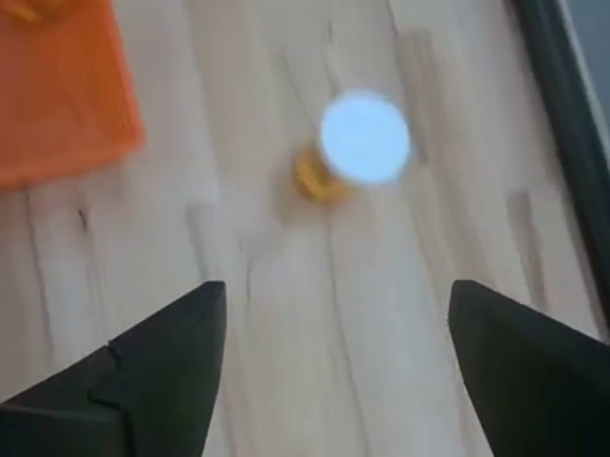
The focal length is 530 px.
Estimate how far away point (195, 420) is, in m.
0.084
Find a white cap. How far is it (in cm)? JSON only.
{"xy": [364, 134], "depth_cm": 24.3}
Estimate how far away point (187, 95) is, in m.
0.296
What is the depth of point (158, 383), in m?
0.067
